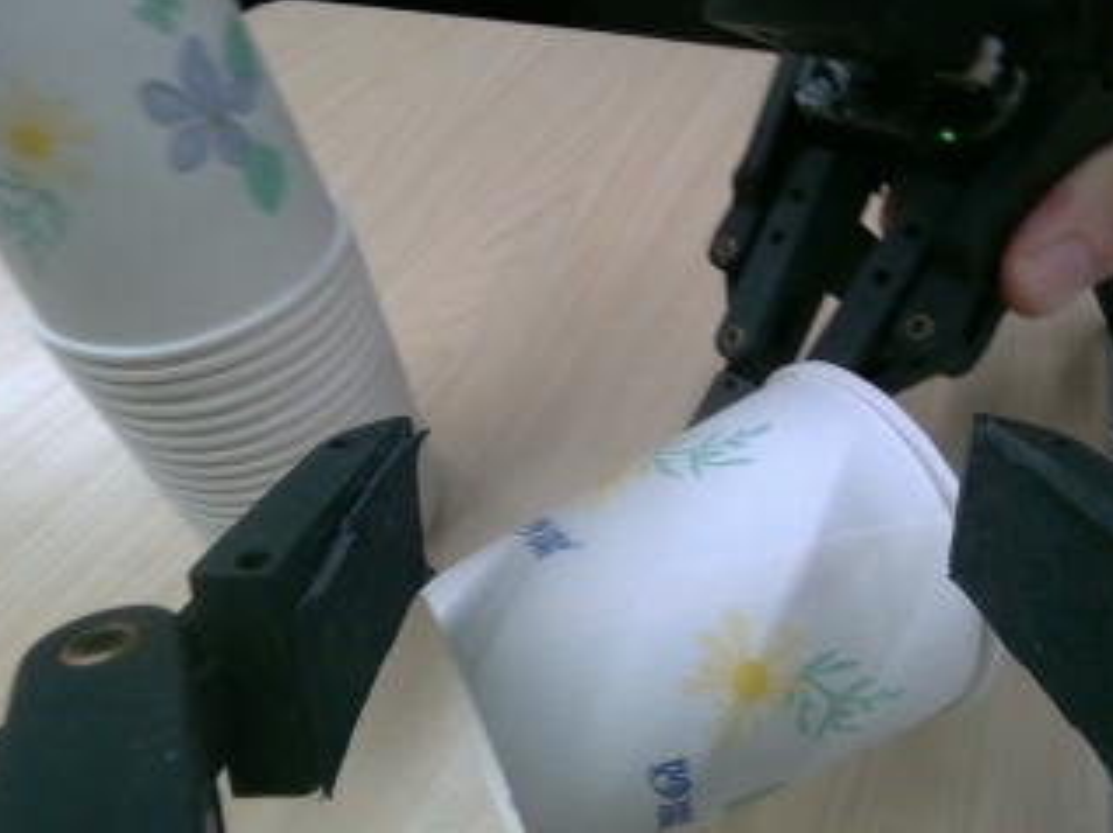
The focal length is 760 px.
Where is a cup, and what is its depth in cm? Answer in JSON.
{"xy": [712, 628], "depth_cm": 11.9}
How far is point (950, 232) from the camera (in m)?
0.138
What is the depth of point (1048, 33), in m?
0.129
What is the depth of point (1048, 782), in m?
0.182
